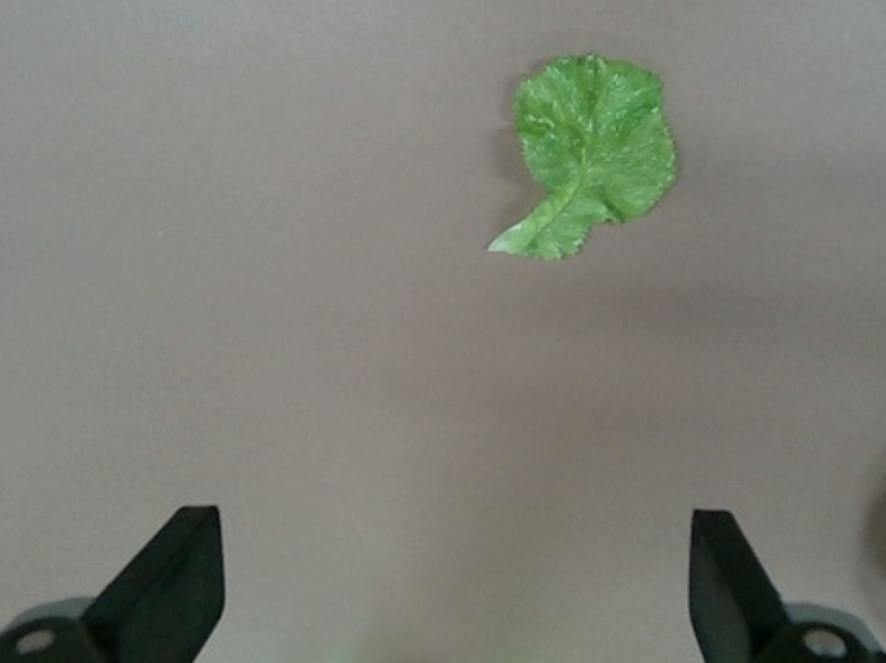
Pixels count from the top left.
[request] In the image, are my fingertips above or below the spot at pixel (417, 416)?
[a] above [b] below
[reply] [b]
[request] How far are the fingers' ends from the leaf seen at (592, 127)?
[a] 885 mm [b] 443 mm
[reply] [b]
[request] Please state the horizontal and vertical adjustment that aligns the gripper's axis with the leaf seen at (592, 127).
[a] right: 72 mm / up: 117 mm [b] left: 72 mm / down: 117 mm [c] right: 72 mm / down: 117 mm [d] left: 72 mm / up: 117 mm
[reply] [a]
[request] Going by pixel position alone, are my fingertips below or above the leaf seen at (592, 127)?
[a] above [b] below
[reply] [b]
